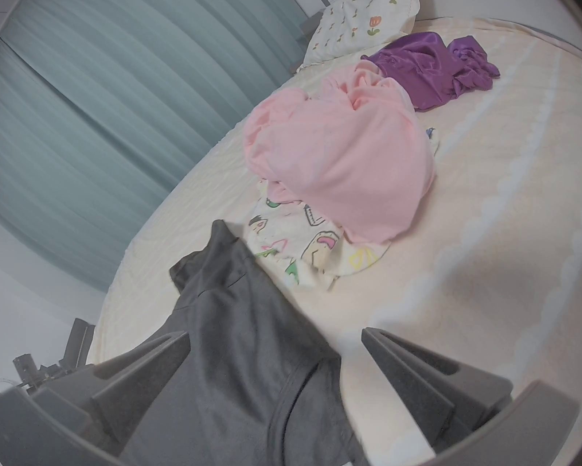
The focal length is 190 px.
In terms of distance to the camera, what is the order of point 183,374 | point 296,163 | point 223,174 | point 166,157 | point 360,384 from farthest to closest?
point 166,157 > point 223,174 > point 183,374 > point 296,163 > point 360,384

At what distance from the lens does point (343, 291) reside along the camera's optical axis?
0.14 m

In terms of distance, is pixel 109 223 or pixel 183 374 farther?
pixel 109 223

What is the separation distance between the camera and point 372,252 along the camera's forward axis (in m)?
0.14

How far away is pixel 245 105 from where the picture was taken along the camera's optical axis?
1134 mm

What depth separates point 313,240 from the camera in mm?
139

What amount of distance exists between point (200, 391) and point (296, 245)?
6.08 inches

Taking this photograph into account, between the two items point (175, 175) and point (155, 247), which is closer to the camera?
point (155, 247)

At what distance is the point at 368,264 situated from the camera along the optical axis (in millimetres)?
136

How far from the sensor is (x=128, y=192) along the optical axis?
45.86 inches

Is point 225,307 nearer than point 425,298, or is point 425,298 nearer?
point 425,298

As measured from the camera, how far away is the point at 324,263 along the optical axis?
12.9cm

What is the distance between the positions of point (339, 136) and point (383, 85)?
0.12 meters

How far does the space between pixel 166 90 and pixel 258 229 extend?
1385 mm

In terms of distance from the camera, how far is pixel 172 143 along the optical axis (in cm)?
110.8

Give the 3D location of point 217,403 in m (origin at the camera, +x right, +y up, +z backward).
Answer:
(-0.057, -0.141, -0.113)

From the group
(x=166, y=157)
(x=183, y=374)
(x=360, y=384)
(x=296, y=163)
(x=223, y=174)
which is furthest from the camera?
(x=166, y=157)

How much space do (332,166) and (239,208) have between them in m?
0.23

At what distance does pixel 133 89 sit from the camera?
2.576 feet

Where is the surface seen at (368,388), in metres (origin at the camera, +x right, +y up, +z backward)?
(0.051, -0.094, -0.092)

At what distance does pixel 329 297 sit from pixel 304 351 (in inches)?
1.78

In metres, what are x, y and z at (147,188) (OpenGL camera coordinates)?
(-1.112, 0.363, -1.210)
